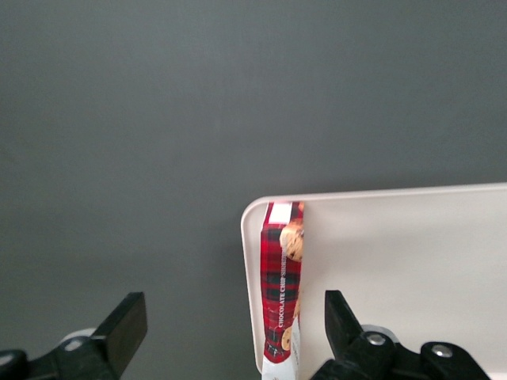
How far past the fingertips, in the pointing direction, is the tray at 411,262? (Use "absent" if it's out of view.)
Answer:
Around 211 millimeters to go.
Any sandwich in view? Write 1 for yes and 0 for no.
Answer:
0
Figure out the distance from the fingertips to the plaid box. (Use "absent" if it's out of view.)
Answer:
approx 144 millimeters
